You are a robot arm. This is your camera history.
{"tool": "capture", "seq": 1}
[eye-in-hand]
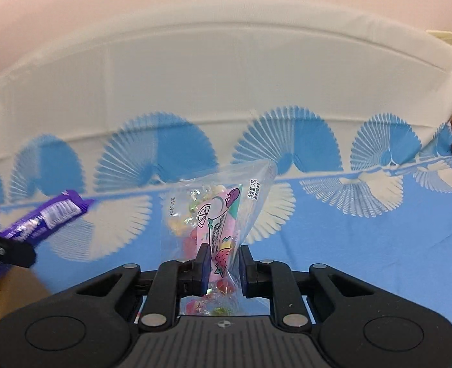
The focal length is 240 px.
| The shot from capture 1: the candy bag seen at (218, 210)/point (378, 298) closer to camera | point (378, 298) |
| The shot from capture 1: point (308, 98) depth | 51.0 cm |
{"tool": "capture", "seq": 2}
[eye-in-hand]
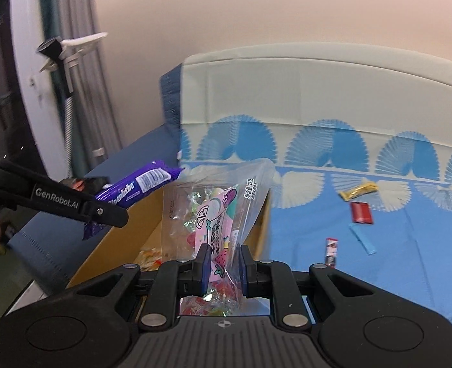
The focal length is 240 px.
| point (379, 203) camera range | 58.3 cm |
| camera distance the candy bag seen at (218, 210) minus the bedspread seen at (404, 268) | -22.7 cm |
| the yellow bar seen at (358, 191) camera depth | 61.7 cm |
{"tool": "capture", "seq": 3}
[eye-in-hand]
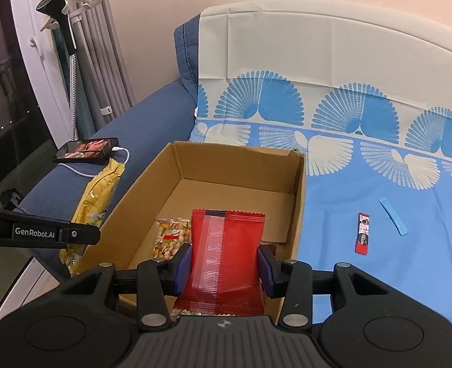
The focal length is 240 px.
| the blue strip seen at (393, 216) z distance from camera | 43.4 cm |
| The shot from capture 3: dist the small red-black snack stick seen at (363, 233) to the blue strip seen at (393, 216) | 9.8 cm |
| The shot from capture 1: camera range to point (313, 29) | 46.3 cm |
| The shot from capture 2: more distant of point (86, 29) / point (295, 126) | point (86, 29) |
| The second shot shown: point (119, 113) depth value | 114.9 cm |
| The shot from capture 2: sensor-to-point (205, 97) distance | 78.8 cm |
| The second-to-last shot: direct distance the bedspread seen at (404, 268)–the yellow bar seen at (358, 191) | 27.9 cm |
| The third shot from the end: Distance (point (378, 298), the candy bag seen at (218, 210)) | 11.4 cm |
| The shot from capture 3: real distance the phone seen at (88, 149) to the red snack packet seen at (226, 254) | 45.4 cm |
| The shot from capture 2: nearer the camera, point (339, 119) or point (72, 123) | point (339, 119) |
